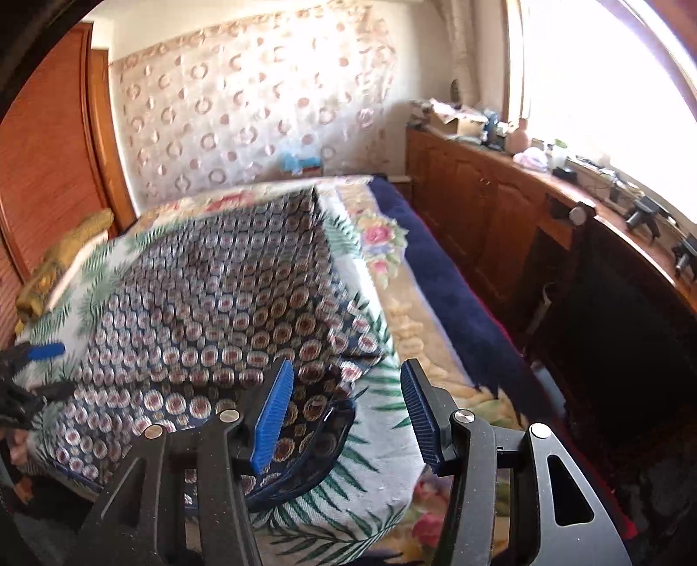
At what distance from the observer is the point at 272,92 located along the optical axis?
57.65 inches

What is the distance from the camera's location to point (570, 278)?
0.381 metres

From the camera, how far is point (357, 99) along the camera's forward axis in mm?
1596

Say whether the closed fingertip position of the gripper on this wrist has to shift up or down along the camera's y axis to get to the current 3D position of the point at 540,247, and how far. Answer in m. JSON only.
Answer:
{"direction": "up", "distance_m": 0.251}

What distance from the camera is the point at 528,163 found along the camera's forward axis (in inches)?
36.30

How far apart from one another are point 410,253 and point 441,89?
1.783m

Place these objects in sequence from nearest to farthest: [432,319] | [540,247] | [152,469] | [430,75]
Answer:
[152,469]
[432,319]
[540,247]
[430,75]

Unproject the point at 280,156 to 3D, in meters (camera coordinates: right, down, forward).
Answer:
(-0.504, -1.088, 1.810)

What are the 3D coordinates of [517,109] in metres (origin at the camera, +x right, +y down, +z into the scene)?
(1.047, -1.166, 1.097)

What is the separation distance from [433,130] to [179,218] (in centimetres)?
161.9

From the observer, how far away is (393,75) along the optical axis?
58.48 inches

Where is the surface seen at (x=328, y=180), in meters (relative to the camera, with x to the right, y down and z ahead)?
(-0.105, -0.665, 1.414)

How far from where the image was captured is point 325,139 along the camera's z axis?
178.0 centimetres

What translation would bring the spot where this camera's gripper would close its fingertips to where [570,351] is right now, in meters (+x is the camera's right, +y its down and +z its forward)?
(0.470, 0.075, 0.285)

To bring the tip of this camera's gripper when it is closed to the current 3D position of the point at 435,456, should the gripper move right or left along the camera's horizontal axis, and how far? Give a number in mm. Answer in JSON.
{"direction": "right", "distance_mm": 25}

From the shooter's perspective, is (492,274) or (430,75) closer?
(492,274)

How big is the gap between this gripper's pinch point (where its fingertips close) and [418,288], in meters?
0.618

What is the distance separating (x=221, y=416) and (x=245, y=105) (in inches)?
84.03

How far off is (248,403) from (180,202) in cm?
162.5

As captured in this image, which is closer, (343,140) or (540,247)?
(540,247)

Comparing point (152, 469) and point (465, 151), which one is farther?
point (465, 151)

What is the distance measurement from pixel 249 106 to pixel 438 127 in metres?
1.330

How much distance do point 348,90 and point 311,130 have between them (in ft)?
1.388

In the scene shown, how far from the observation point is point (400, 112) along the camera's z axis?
169.5cm

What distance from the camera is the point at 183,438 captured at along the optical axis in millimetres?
65

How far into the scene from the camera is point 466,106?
141.5cm

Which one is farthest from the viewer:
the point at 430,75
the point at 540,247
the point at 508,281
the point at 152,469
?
the point at 430,75
